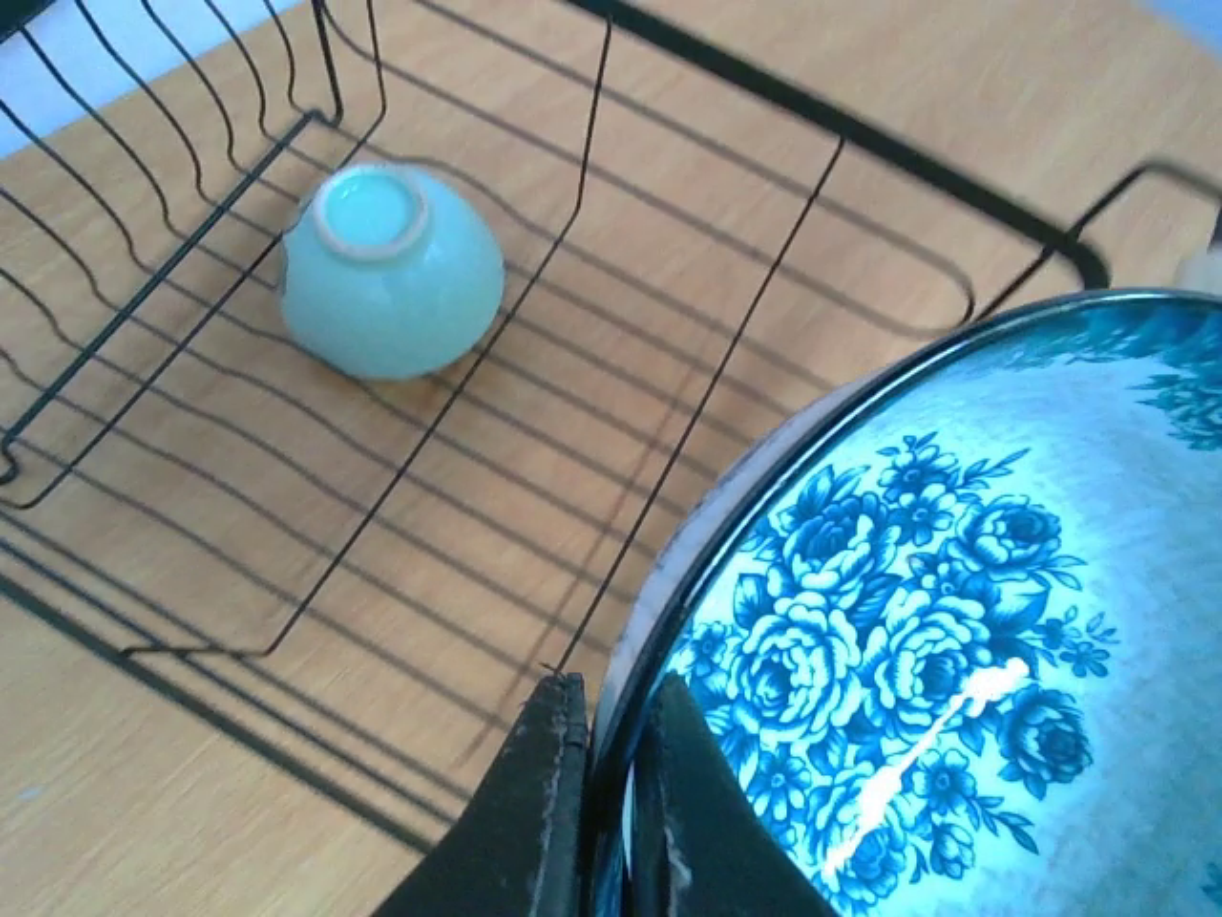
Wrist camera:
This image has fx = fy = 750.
the mint green bowl - width: 10.9 centimeters
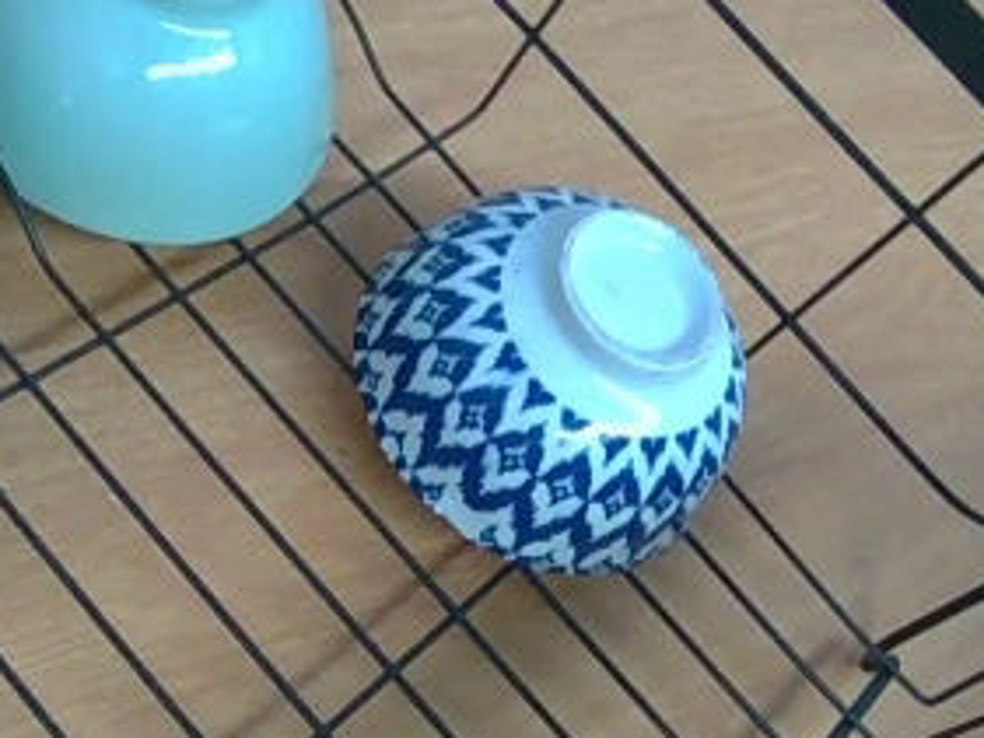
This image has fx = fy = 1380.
the blue zigzag bowl seen at (x=544, y=344) - width: 9.8 centimeters
